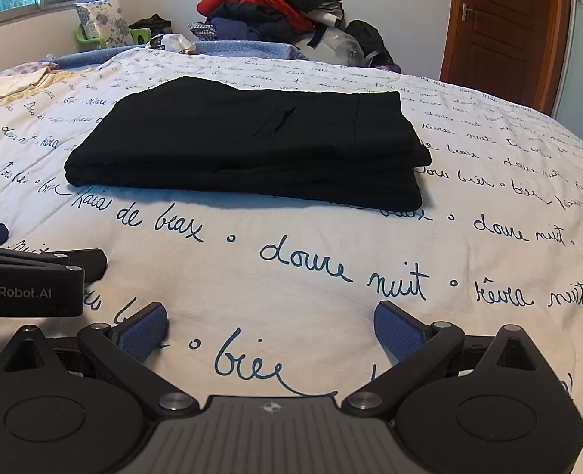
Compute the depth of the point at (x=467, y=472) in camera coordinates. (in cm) It's 3.6 cm away.
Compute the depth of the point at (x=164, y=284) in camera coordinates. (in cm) It's 16.8 cm away.
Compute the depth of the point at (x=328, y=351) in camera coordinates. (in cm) It's 13.9 cm away.
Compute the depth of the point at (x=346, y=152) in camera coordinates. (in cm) It's 20.8 cm away.
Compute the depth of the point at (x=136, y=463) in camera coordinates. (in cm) It's 3.9 cm away.
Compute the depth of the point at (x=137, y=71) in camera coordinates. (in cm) It's 62.1 cm away.
